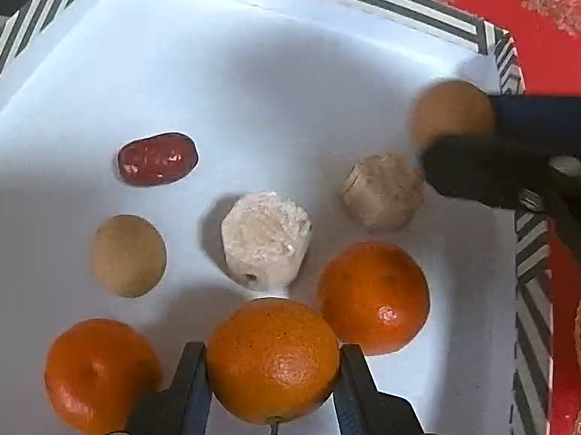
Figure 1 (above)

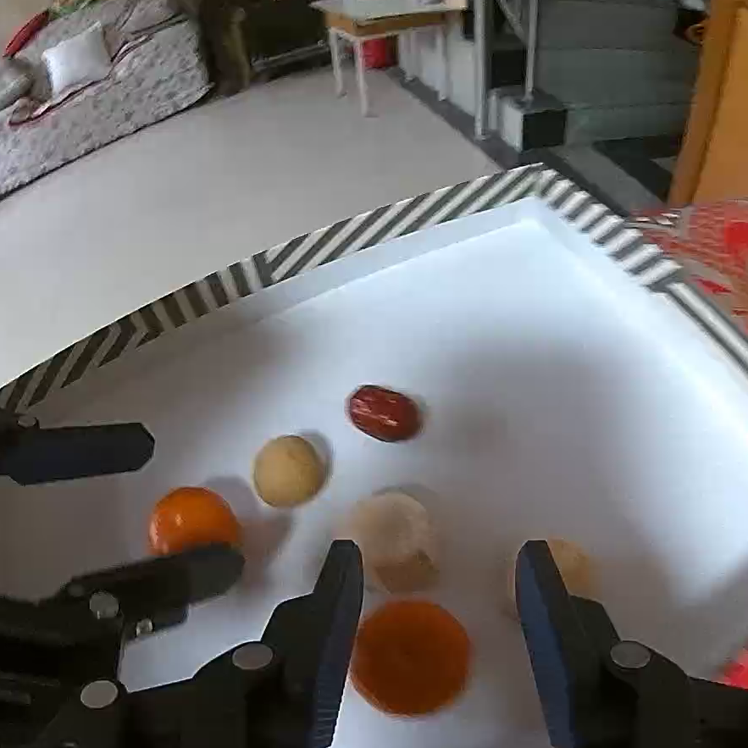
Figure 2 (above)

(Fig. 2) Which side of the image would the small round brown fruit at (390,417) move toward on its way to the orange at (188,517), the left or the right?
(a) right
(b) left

(b)

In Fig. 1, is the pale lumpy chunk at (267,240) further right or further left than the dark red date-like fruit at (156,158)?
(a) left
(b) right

(b)

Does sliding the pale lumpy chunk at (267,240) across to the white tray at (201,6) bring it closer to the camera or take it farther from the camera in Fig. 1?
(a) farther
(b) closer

(a)

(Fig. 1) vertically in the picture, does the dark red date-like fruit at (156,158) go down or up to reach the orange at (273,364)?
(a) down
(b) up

(a)

